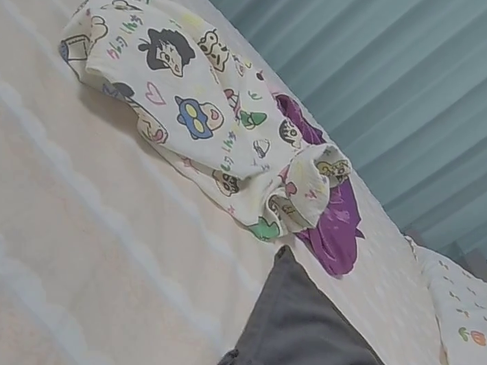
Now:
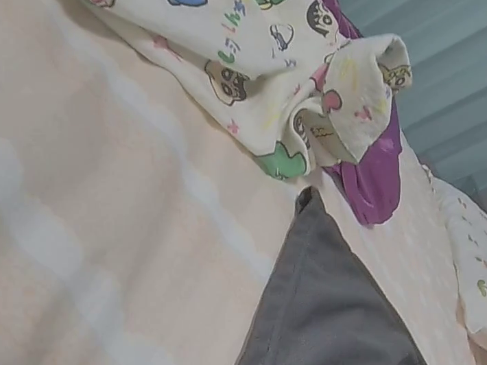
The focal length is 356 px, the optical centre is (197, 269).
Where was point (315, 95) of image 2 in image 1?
[281, 185]
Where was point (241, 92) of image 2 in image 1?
[236, 188]
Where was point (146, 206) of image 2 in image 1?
[187, 248]
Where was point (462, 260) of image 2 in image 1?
[444, 313]
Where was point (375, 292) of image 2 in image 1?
[339, 317]
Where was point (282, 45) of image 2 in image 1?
[261, 154]
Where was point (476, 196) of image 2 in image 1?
[460, 259]
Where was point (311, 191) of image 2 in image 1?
[285, 248]
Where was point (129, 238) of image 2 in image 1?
[180, 262]
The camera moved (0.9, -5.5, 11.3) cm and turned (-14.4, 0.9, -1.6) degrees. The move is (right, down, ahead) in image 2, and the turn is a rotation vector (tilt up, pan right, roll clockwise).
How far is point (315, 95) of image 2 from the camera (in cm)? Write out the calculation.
Same point in image 1: (281, 185)
Lens distortion: too large to triangulate
Depth by eye ≈ 20.2 cm
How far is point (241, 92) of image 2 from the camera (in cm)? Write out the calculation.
Same point in image 1: (236, 188)
Lens distortion: too large to triangulate
Depth by eye ≈ 19.8 cm
